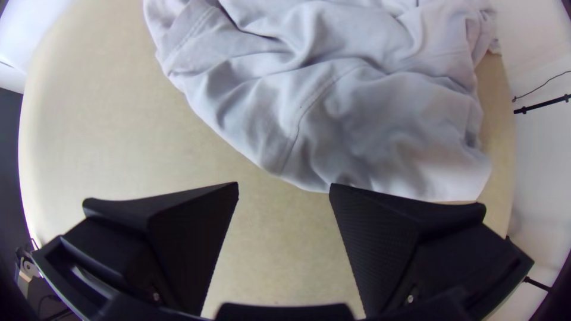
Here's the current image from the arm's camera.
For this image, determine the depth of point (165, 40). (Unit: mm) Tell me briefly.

131 mm from the camera.

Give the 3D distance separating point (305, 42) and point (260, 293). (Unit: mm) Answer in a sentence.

I get 189 mm.

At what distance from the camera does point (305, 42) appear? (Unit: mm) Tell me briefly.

About 114 mm from the camera.

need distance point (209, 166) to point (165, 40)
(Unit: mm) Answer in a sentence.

I'd say 107 mm.

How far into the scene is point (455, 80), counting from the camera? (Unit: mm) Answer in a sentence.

It's roughly 116 mm from the lens.

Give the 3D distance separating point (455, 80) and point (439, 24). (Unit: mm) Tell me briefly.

Straight line: 46 mm.

